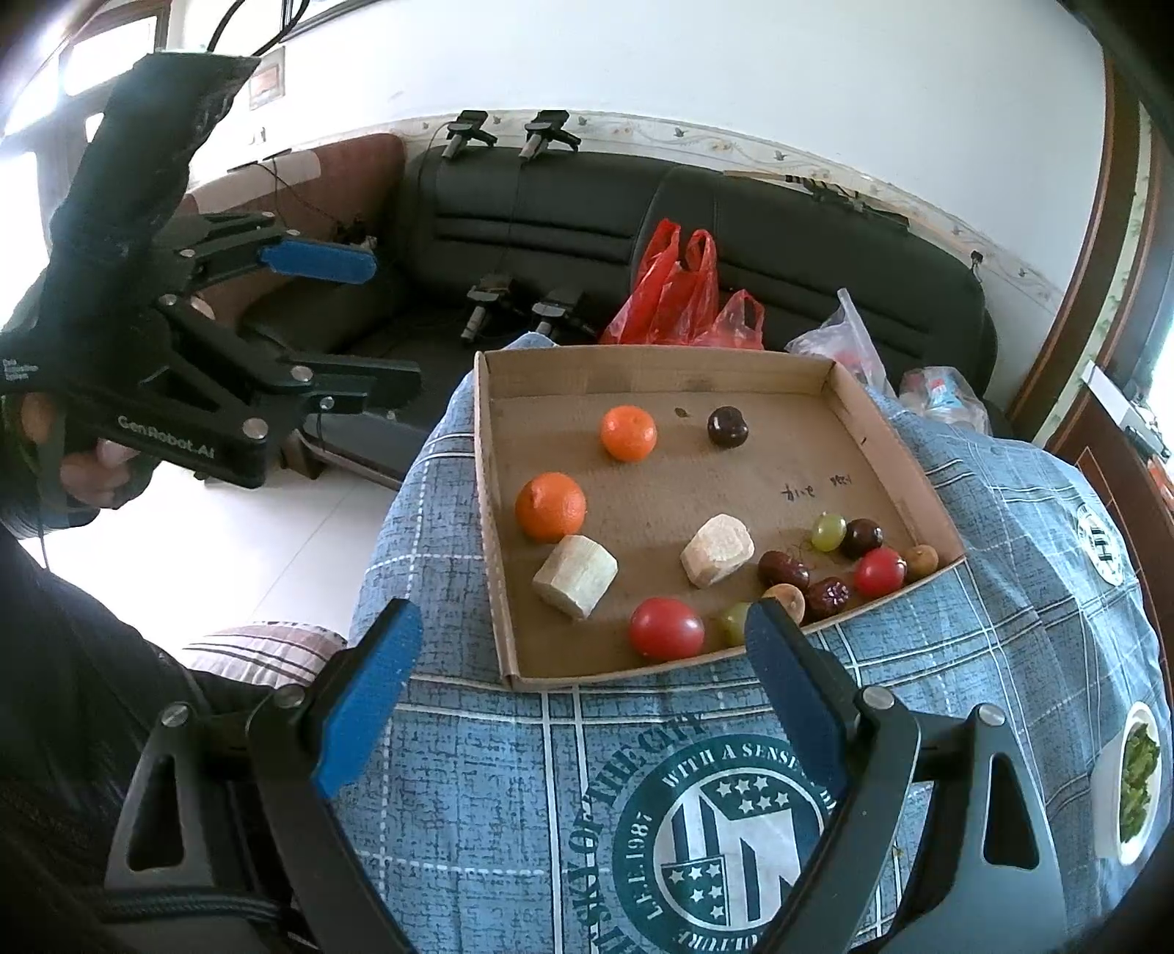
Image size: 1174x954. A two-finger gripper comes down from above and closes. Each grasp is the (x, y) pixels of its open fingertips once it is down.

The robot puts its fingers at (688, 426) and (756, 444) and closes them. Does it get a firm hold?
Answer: Yes

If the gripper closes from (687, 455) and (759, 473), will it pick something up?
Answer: No

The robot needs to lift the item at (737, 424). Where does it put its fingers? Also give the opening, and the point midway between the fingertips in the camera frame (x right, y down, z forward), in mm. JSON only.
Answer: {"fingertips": [[690, 429], [754, 445]], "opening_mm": 47, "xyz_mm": [97, -32, 297]}

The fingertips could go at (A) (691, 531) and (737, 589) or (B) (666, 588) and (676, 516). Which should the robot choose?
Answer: A

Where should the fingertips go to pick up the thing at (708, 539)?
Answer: [[674, 534], [752, 587]]

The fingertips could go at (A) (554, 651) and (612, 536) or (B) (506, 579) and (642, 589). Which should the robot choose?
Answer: A

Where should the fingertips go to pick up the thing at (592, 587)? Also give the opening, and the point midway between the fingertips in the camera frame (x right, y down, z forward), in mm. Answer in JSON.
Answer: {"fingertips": [[530, 558], [621, 610]], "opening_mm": 52, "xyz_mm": [-3, 49, 217]}

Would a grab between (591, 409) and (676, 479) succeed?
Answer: Yes

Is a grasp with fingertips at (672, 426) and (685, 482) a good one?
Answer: No

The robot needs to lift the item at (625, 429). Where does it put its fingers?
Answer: [[565, 451], [678, 444]]

